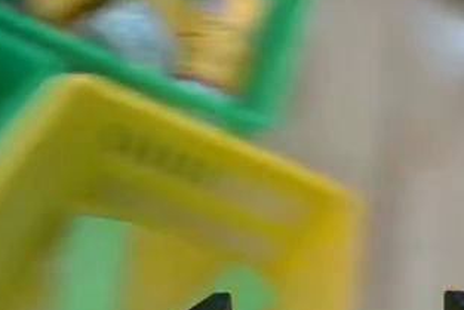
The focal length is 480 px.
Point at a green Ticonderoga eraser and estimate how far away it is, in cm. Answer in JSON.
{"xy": [89, 279], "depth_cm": 17.1}
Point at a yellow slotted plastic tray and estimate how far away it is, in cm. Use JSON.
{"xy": [103, 155], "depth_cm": 17.7}
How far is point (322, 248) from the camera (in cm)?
17.7
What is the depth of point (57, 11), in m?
0.175
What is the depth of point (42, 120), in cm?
14.9
